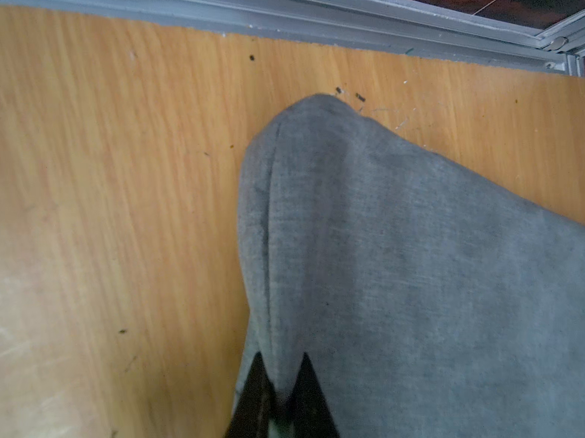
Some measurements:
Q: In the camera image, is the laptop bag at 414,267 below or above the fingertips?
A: The laptop bag at 414,267 appears above the fingertips in the camera image.
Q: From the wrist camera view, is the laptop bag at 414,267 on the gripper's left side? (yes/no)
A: No.
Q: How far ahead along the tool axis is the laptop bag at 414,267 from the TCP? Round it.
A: 4 cm from the fingertips.
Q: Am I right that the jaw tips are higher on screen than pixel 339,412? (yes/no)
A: Yes.
